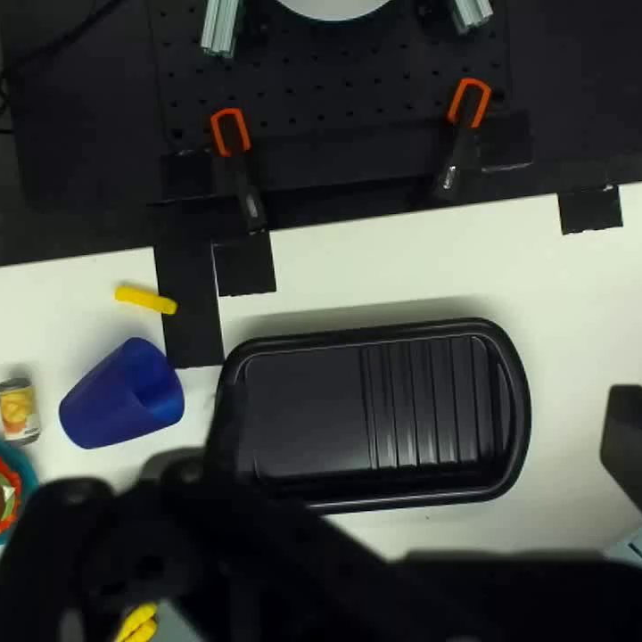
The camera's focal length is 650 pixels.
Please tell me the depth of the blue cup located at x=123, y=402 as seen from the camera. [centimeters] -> Depth: 51.4 centimeters.
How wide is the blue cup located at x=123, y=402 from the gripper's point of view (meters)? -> 0.067 meters wide.
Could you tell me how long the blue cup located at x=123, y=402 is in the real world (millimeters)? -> Looks like 101 millimeters.
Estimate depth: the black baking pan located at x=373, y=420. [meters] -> It's about 0.558 meters away.
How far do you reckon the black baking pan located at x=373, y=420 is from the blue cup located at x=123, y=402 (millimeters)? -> That's roughly 207 millimeters.
